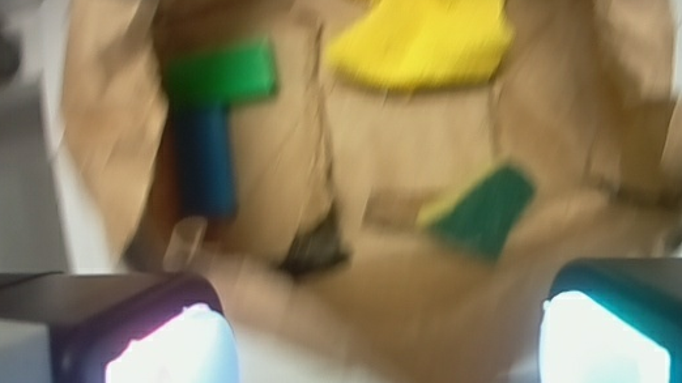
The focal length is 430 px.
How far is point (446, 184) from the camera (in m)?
0.26
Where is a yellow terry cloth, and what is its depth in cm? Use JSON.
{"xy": [435, 30], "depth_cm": 24.0}
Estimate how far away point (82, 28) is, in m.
0.16
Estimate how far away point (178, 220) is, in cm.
24.8
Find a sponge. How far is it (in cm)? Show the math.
Pixel: (476, 217)
Edge pixels: (453, 244), (498, 166)
Apparent span = sqrt((498 - 453)^2 + (244 - 166)^2) = 90 px
True span ≈ 4.7 cm
Depth = focal length * true span / apparent span = 430 * 4.7 / 90 = 22.5 cm
